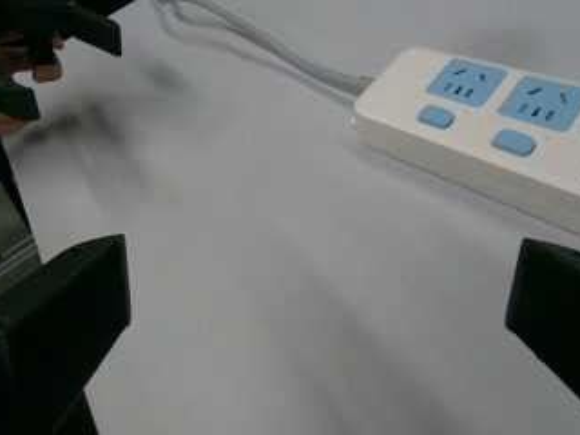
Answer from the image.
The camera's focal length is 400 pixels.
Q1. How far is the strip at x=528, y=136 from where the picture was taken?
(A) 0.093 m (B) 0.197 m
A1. B

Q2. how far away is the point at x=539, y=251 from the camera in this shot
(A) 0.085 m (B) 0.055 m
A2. A

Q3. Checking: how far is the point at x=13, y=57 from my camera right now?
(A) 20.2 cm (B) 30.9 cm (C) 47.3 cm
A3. B

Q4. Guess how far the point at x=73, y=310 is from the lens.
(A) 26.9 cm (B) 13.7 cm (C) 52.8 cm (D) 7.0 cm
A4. D

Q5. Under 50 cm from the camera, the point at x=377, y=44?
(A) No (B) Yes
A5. B

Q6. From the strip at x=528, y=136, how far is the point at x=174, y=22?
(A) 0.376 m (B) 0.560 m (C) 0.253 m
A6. A

